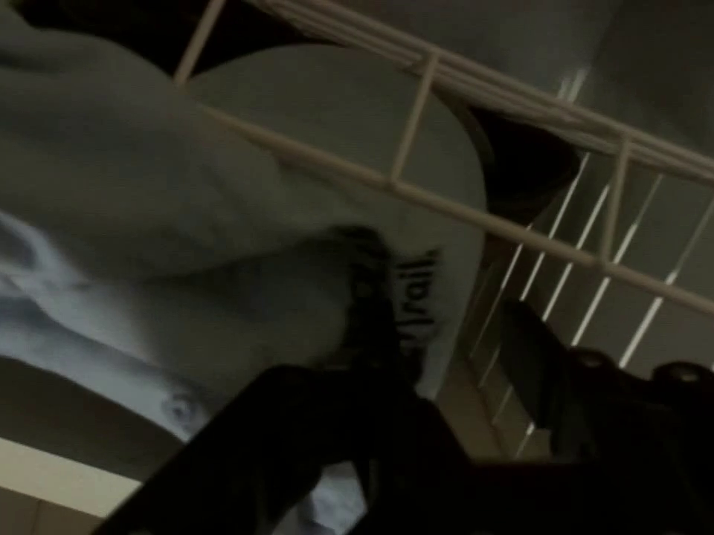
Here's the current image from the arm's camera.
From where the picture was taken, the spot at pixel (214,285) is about 5 inches away.
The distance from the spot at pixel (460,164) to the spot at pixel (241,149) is 3 inches.
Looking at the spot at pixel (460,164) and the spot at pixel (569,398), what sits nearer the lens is the spot at pixel (569,398).
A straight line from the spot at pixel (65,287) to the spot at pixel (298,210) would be 2 inches long.
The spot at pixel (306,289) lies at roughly 5 inches from the camera.
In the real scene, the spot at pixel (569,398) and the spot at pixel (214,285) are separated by 3 inches, point to point.
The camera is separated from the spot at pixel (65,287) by 4 inches.
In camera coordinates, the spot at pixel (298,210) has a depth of 5 inches.
